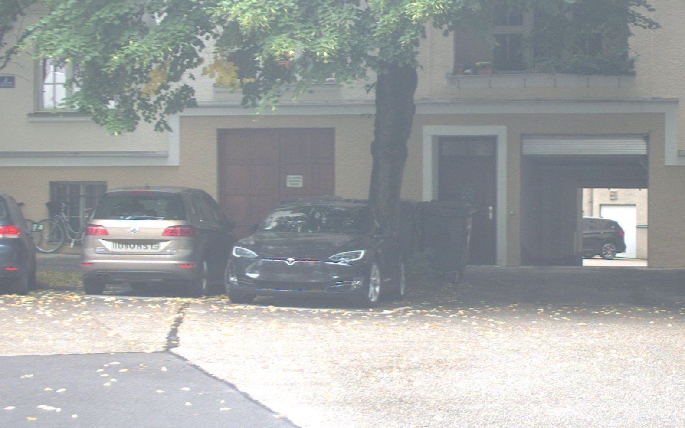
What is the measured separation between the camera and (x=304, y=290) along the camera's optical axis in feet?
61.4

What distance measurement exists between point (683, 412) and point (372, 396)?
219cm

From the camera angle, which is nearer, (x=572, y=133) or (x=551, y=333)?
(x=551, y=333)

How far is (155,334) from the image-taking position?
15.1 metres

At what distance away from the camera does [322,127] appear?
2995 centimetres

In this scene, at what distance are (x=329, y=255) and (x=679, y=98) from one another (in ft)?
40.1

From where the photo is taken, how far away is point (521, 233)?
29.1 meters

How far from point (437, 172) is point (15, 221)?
11.0m

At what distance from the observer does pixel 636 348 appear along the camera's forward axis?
45.6 feet

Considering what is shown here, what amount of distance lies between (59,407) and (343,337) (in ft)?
17.0

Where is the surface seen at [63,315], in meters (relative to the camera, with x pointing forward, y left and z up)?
(17.02, 3.20, -1.16)

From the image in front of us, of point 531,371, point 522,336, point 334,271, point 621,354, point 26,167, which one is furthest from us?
point 26,167

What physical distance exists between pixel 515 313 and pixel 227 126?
12.6 metres

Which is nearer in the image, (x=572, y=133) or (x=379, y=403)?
(x=379, y=403)

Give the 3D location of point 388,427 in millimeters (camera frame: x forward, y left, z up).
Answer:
(9229, -285, -1317)

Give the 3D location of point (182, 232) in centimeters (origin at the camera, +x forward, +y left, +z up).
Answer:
(2049, 220, -26)

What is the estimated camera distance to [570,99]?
28959 millimetres

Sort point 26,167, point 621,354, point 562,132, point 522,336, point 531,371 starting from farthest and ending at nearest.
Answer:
point 26,167
point 562,132
point 522,336
point 621,354
point 531,371

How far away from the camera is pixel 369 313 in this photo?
18236 mm

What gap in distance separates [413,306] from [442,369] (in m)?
7.84

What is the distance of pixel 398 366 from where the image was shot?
12481 mm

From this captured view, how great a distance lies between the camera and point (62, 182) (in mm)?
30992

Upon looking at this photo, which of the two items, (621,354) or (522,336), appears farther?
(522,336)
